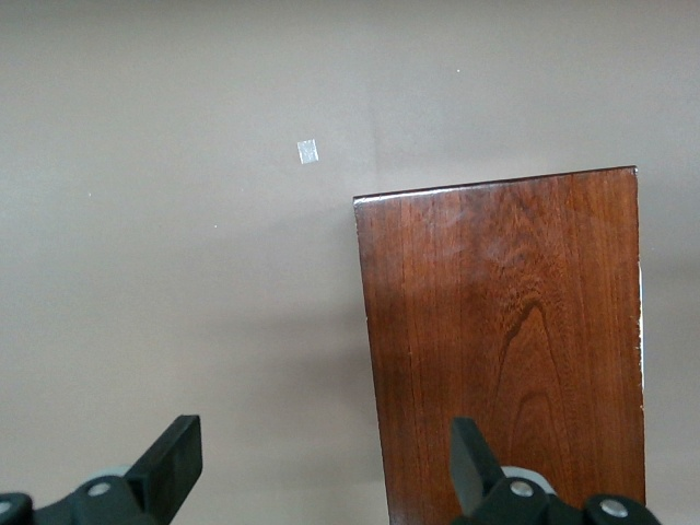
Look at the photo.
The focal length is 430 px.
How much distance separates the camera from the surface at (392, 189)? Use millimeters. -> 586 mm
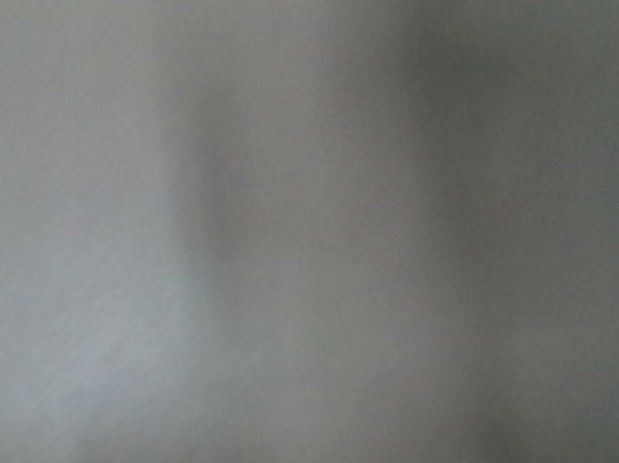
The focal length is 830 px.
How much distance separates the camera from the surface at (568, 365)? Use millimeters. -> 323 mm
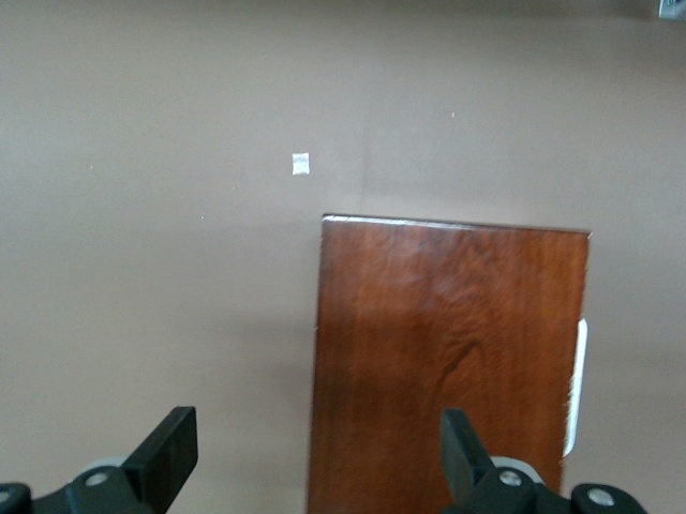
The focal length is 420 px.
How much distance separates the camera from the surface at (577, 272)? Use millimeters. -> 394 mm
